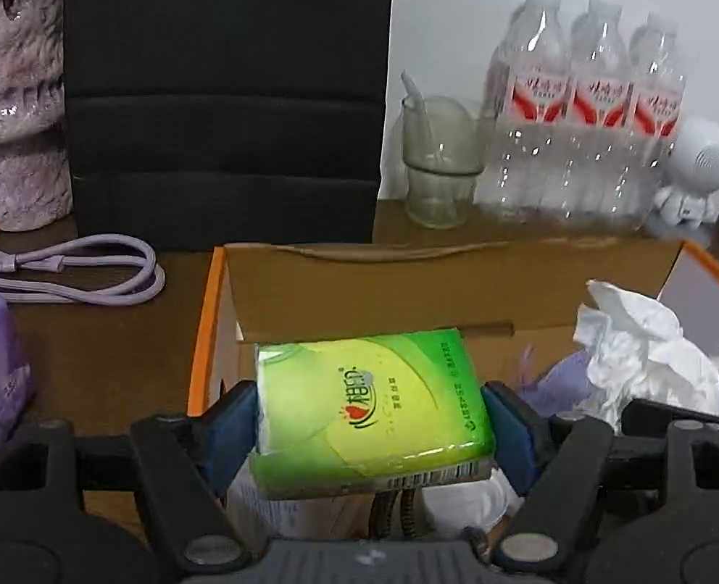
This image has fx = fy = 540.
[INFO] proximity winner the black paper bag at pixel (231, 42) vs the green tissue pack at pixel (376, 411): the green tissue pack
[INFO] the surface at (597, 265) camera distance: 346 mm
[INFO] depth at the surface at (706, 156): 446 mm
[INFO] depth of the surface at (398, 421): 141 mm
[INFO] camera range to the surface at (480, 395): 146 mm
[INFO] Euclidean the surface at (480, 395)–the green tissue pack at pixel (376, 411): 29 mm
